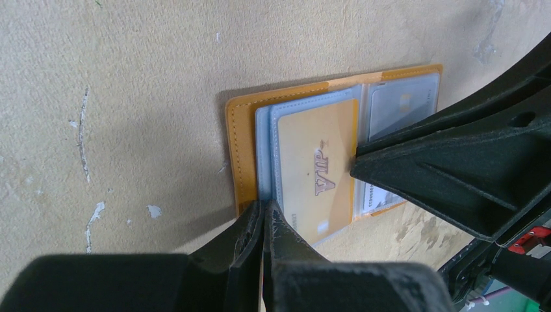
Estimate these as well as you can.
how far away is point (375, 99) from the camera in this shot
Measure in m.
Close to 0.167 m.

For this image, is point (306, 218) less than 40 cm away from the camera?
Yes

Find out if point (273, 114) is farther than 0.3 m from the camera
No

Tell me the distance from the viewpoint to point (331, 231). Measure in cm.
The depth is 18.3 cm.

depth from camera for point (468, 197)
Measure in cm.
It's roughly 14.6 cm from the lens.

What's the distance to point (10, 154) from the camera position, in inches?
3.7 in.

